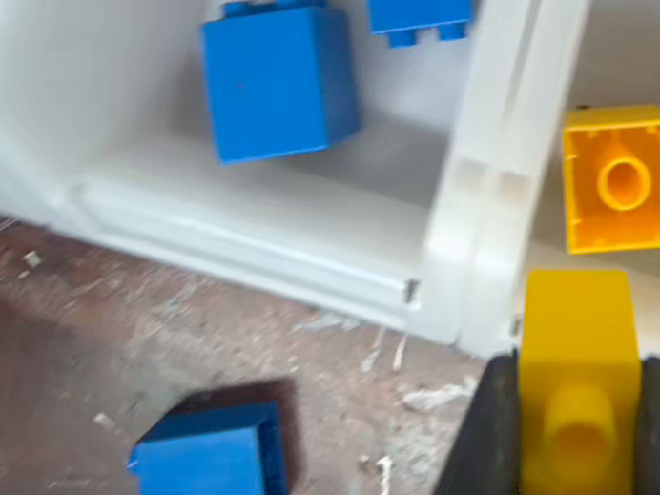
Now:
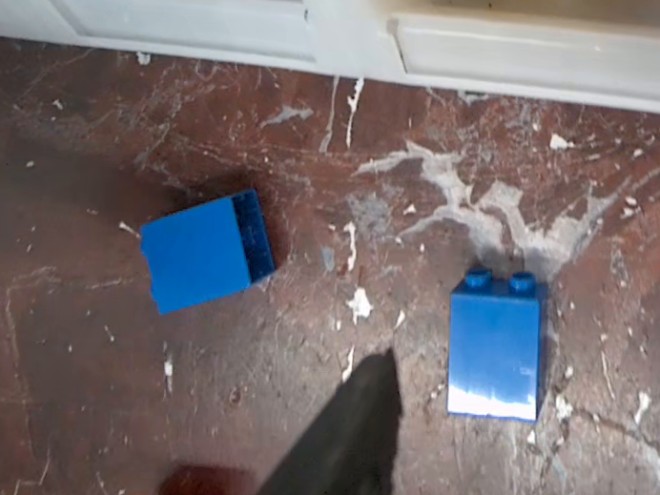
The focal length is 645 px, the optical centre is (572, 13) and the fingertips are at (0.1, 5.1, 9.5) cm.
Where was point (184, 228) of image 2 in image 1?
[192, 457]
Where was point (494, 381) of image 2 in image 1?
out of view
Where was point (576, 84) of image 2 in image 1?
out of view
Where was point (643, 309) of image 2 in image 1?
out of view
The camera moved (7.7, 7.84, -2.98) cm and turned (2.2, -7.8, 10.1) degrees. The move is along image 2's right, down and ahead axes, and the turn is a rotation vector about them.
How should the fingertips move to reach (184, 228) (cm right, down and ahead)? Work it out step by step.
Same point in image 1: (192, 457)
Lens distortion: small
With the camera's turn undone = (192, 457) rotated by (-2.2, 7.8, -10.1) degrees = (374, 517)
Disparity in y = 517 - 228 = 289 px
Pixels from centre = 517 - 13 = 504 px
Depth = (focal length * move down - pixels from centre * move ahead) / disparity = (645 * 7.84 - 504 * (-2.98)) / 289 = (5056.8 - (-1501.92)) / 289 = 6558.72 / 289 = 22.7 cm
Right of the camera: about -13.7 cm
Down from the camera: about 7.1 cm
From the fingertips = (right, down, depth) - fingertips = (-13.7, 7.1, 22.7) - (0.1, 5.1, 9.5) = (-13.8, 2.0, 13.2) cm
Between the fingers? no
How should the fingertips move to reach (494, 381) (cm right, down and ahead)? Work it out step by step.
Same point in image 1: out of view, so can't triangulate
Estimated depth: about 21.8 cm
Right of the camera: about -2.6 cm
Down from the camera: about 11.6 cm
From the fingertips = (right, down, depth) - fingertips = (-2.6, 11.6, 21.8) - (0.1, 5.1, 9.5) = (-2.7, 6.5, 12.3) cm
Between the fingers? no
